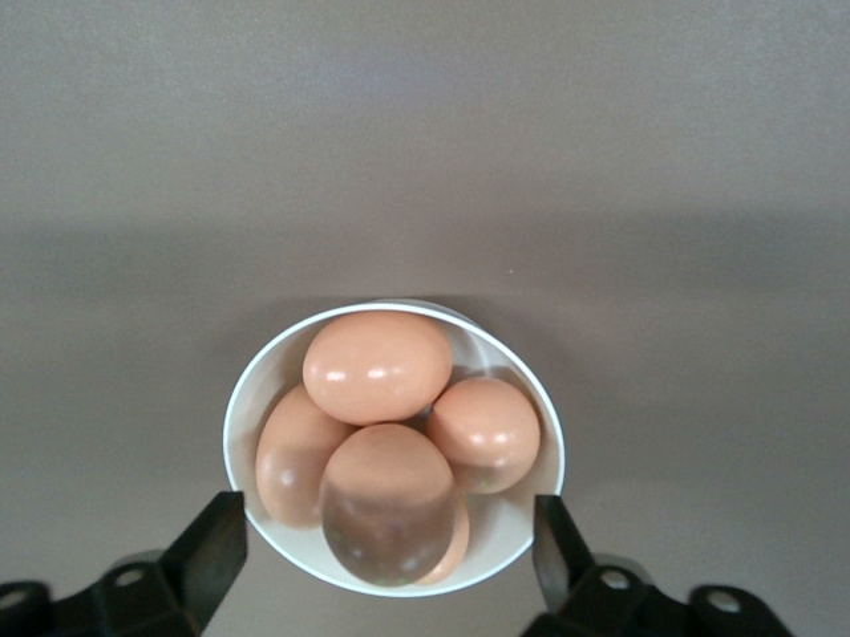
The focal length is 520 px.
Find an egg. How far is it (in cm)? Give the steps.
Position in the image: (387, 510)
Opposite edges: (390, 424), (390, 585)
Span in the image = 585 - 424 = 161 px
Physical span ≈ 4.8 cm
Depth = focal length * physical span / span in the image = 520 * 4.8 / 161 = 15.5 cm
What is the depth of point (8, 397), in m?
0.234
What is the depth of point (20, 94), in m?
0.191
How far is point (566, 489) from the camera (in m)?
0.233
